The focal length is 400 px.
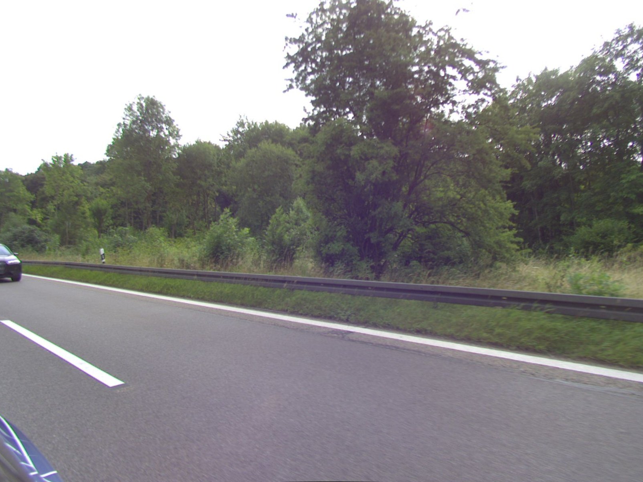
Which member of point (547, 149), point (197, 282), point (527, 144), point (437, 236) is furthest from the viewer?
point (547, 149)

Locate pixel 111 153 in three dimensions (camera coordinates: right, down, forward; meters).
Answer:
(-30.55, -12.34, 59.32)

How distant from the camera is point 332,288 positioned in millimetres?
8726

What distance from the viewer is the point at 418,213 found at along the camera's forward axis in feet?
43.2

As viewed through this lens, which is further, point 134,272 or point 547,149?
point 547,149

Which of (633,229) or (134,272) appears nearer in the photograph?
(134,272)

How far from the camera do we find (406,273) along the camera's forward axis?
11.4m

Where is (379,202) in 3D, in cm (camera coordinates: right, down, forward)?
(171, -111, 1171)

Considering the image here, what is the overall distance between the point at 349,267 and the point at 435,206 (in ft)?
10.5

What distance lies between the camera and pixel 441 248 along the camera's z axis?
1215 centimetres

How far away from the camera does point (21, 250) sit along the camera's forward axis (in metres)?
33.5

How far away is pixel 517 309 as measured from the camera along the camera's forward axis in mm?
6379

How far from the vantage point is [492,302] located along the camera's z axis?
6.37m

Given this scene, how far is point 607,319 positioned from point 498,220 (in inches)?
246

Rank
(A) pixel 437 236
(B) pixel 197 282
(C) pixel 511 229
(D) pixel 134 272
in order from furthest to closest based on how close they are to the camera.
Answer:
(D) pixel 134 272
(B) pixel 197 282
(A) pixel 437 236
(C) pixel 511 229

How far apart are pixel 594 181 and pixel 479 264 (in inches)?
1060

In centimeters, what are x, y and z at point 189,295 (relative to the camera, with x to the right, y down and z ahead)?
(-383, 152, 1181)

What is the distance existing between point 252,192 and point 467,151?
26356 mm

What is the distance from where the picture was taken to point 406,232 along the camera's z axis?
41.4ft

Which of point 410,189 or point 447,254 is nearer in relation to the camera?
point 447,254

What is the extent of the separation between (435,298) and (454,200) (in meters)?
5.18

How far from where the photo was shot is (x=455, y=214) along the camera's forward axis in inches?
491

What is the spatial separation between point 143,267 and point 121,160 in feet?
135
